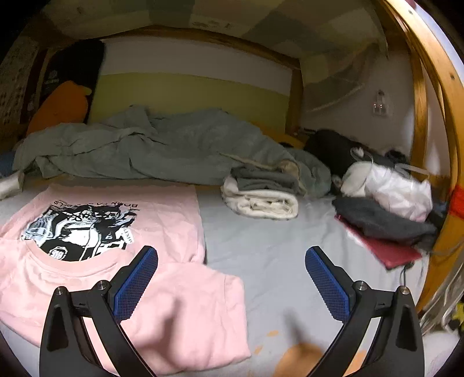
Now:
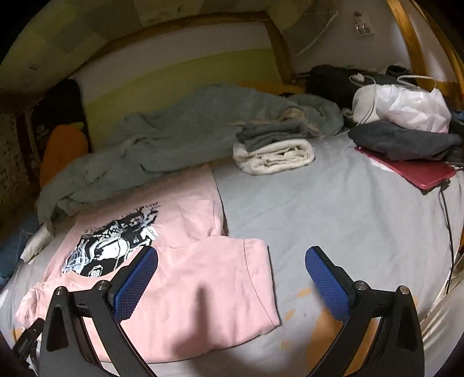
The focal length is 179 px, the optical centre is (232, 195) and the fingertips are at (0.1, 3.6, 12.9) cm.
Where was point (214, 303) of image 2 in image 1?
[191, 328]
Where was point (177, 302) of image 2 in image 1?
[152, 317]
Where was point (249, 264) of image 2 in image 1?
[227, 299]
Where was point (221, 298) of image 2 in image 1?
[200, 324]
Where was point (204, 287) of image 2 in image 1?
[182, 310]
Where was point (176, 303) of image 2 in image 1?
[150, 319]
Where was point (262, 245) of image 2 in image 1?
[240, 284]
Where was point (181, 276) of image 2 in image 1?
[158, 293]
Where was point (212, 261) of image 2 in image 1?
[192, 287]
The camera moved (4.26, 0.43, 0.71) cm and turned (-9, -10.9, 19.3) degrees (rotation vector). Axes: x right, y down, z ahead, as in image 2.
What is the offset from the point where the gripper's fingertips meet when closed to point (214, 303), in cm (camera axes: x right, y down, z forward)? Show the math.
In image 1: (191, 328)
Lens distortion: too large to triangulate
Depth ≈ 13.6 cm
Right of the camera ≈ -1.6 cm
Down from the camera ≈ 9.6 cm
Offset = (right, down, depth) - fingertips = (-1.6, 9.6, 13.6) - (0.1, 3.6, 12.9) = (-1.7, 6.0, 0.7) cm
Between the fingers? no
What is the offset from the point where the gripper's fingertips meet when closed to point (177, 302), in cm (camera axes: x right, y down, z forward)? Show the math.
In image 1: (152, 317)
Lens distortion: large, but it has little effect on this depth
Corrected for the turn = (152, 317) rotated by (9, 10.9, -19.3) degrees = (229, 287)
Disparity in x = 229 - 177 = 52 px
Pixels from centre = 229 - 232 = -3 px
Depth = (focal length * move right - pixels from centre * move ahead) / disparity = (179 * 4.26 - (-3) * 0.71) / 52 = (762.54 - (-2.13)) / 52 = 764.67 / 52 = 14.7 cm
Right of the camera ≈ -5.4 cm
Down from the camera ≈ 10.5 cm
Offset = (right, down, depth) - fingertips = (-5.4, 10.5, 14.7) - (0.1, 3.6, 12.9) = (-5.5, 6.9, 1.8) cm
Between the fingers? no
